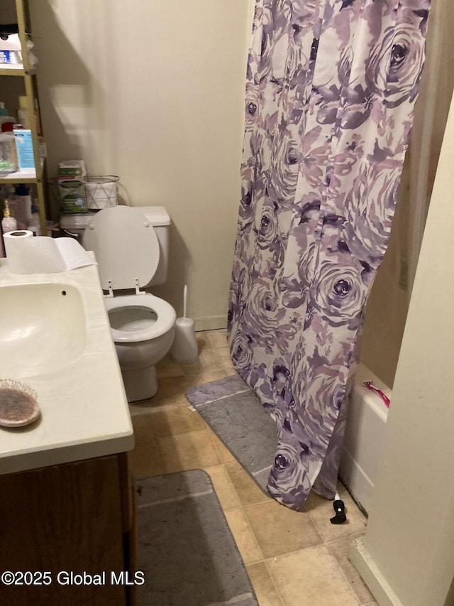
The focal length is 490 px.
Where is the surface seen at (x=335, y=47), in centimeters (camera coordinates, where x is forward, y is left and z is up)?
(133, -30, 70)

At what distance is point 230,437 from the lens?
198cm

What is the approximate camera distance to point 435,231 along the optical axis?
1070 mm

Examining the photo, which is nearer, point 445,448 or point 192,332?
point 445,448

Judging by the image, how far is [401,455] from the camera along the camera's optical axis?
1.25 meters

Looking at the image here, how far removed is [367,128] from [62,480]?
109cm

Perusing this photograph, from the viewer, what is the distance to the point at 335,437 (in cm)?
163

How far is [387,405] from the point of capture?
5.08 ft

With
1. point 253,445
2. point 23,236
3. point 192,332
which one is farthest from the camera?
point 192,332

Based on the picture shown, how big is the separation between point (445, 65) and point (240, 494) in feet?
5.13

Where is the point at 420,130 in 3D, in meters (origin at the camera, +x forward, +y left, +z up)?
(1.49, -0.59, 0.53)

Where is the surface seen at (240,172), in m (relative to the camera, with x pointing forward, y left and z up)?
(2.43, -0.07, 0.65)

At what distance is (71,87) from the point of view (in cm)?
207

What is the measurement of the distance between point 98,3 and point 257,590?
223 cm

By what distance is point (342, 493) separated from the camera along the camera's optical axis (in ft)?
5.76

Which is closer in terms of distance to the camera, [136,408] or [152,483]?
[152,483]

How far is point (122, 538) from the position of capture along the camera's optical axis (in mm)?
857

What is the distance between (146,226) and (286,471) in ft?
4.01

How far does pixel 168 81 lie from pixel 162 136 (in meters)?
0.24

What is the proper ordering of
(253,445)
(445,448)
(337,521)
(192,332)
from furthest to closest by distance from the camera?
(192,332) > (253,445) > (337,521) > (445,448)

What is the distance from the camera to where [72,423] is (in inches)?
30.5

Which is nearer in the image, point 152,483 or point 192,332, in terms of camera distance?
point 152,483

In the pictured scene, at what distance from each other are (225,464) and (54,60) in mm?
1783
